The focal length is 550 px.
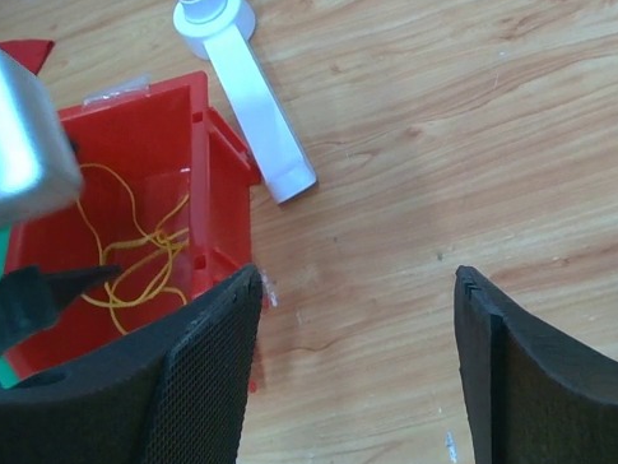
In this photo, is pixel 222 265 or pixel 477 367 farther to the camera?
pixel 222 265

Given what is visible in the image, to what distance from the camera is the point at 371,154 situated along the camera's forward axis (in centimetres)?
35.9

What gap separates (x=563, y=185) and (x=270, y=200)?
18.7cm

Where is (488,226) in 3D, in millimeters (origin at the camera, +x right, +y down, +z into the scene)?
(106, -3, 313)

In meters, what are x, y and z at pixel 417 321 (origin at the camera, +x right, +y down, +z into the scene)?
(0.062, 0.051, 0.307)

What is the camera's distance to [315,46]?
1.351ft

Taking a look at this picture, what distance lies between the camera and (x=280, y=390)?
0.322 metres

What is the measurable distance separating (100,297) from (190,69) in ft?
0.627

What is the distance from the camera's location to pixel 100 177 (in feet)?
1.292

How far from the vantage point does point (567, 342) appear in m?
0.086

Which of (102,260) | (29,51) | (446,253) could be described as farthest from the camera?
(29,51)

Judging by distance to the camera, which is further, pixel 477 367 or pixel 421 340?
pixel 421 340

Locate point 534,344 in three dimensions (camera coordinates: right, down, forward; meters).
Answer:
(0.037, 0.019, 0.087)

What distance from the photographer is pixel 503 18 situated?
36.3 cm

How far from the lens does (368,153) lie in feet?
1.182

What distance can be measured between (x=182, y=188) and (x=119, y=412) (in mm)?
337

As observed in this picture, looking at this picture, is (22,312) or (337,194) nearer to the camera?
(22,312)

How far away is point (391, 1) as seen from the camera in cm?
40.2

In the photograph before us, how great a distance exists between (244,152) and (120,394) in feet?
0.963

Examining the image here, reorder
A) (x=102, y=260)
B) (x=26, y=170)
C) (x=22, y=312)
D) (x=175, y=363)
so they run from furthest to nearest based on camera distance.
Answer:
(x=102, y=260)
(x=22, y=312)
(x=26, y=170)
(x=175, y=363)

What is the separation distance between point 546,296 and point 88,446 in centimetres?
27.0

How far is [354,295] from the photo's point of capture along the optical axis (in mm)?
327

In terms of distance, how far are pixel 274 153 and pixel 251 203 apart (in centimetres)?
3.9
